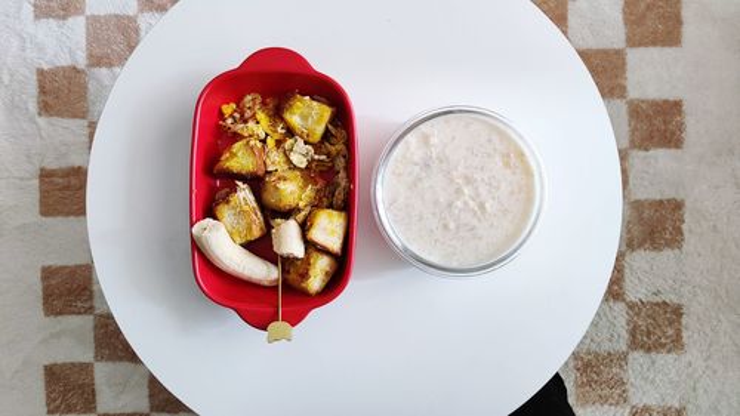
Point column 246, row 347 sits 100.7 centimetres from the camera.
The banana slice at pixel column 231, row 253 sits 95.4 centimetres from the camera.
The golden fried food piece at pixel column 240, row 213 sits 96.6 centimetres from the camera.
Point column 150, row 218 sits 101.2 centimetres from the camera.
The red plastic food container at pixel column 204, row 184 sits 98.1 centimetres from the camera.
